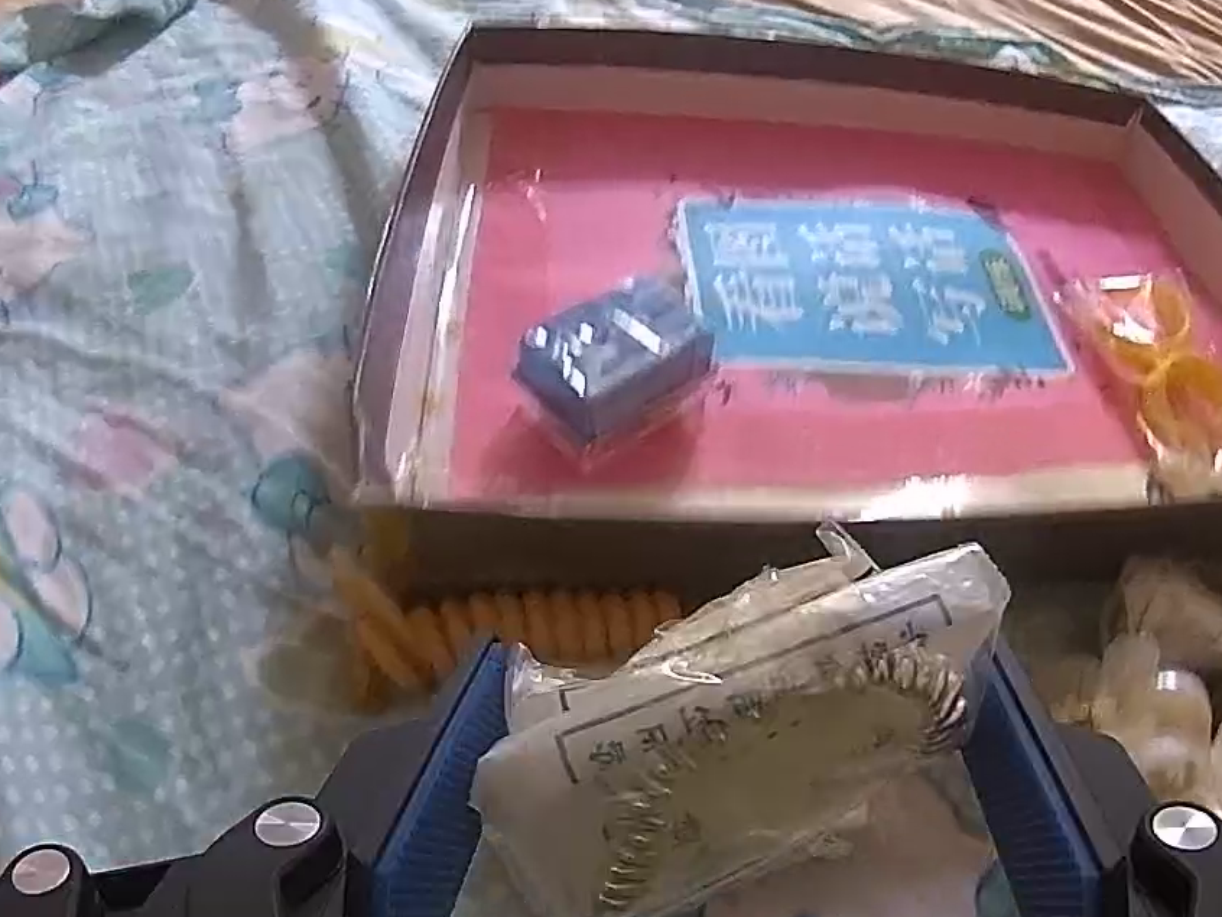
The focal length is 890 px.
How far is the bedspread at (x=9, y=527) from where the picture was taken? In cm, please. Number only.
17.3
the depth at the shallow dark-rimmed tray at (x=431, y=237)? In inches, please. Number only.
9.8
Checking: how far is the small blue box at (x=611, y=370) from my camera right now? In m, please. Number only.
0.210
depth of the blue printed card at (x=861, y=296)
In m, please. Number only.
0.278
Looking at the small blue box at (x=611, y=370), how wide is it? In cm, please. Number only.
4.6
